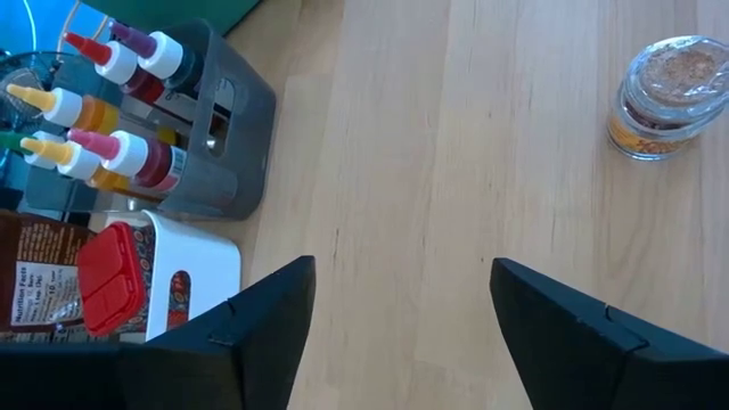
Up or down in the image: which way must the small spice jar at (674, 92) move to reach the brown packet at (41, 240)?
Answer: down
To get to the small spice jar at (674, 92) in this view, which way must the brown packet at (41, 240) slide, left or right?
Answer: right
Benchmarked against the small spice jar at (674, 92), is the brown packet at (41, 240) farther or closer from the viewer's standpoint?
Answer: farther
